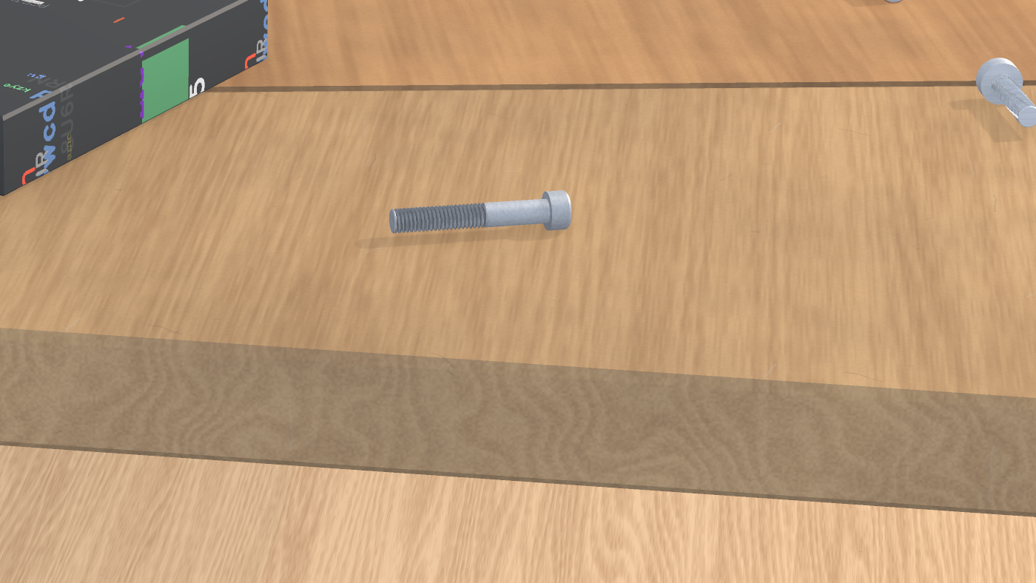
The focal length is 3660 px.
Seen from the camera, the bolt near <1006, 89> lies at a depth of 950 mm.
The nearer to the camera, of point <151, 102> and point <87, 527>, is point <151, 102>.
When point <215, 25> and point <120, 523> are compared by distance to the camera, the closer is point <215, 25>.
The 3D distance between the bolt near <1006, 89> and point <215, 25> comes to 205 mm.
